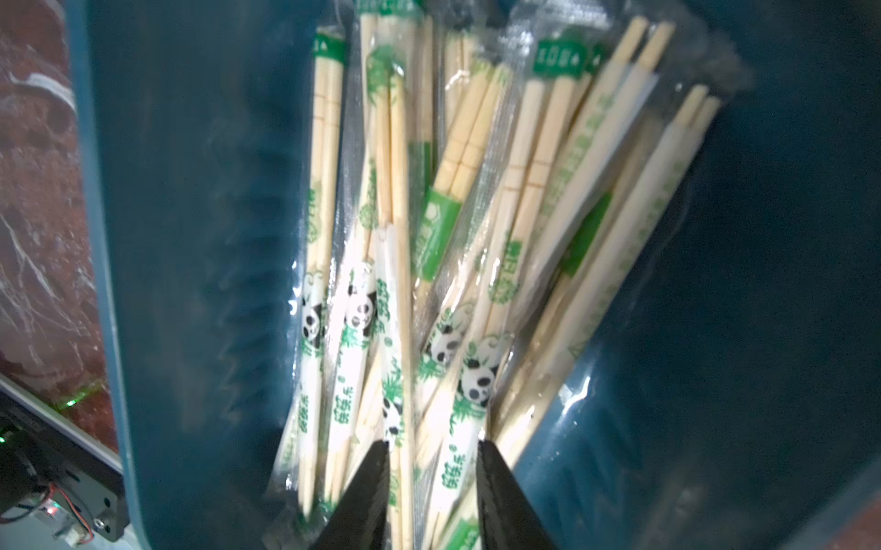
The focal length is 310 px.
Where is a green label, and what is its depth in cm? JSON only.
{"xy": [442, 209], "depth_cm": 9.3}
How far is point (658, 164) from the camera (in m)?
0.082
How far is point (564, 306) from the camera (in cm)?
9.9
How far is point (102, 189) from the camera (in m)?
0.070
